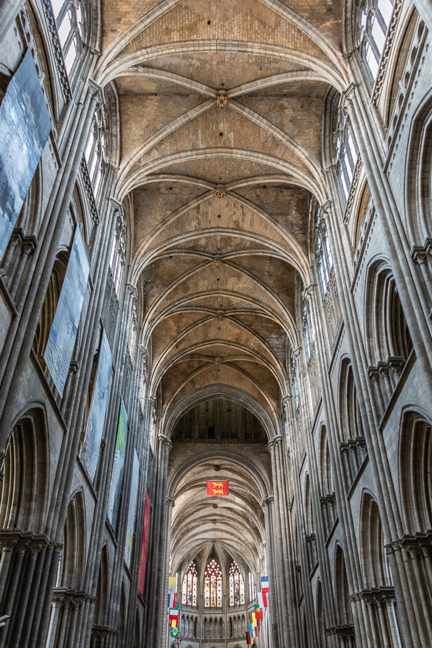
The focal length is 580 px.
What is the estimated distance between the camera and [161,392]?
36.3 m

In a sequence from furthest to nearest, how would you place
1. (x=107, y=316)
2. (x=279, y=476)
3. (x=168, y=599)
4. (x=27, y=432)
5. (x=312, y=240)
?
(x=168, y=599)
(x=279, y=476)
(x=312, y=240)
(x=107, y=316)
(x=27, y=432)

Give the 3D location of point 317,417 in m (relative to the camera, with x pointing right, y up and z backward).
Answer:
(3.87, -3.57, -22.22)

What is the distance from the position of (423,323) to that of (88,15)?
13176mm

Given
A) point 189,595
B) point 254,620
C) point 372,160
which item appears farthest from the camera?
point 189,595

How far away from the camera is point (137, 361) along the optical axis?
2570 cm

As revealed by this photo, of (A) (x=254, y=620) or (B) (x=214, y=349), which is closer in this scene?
(B) (x=214, y=349)

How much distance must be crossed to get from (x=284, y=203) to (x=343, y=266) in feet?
27.7

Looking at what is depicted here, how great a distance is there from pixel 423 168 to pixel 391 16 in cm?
420

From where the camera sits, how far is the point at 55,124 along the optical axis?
44.3 feet

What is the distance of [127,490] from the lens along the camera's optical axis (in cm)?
2155

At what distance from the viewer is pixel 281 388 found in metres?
32.2

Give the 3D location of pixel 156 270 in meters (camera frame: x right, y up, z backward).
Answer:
(-2.90, 2.61, -28.47)

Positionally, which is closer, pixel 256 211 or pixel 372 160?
pixel 372 160

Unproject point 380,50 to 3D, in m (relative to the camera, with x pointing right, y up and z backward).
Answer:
(4.21, 7.02, -14.96)

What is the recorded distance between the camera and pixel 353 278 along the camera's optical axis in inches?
642

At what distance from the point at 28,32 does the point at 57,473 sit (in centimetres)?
898

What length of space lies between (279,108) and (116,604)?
17.9 m

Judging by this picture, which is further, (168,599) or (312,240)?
(168,599)

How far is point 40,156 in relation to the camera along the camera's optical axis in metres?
11.5

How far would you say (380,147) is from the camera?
1391 centimetres

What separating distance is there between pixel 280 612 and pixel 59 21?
2879cm

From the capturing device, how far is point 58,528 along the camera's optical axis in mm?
12133
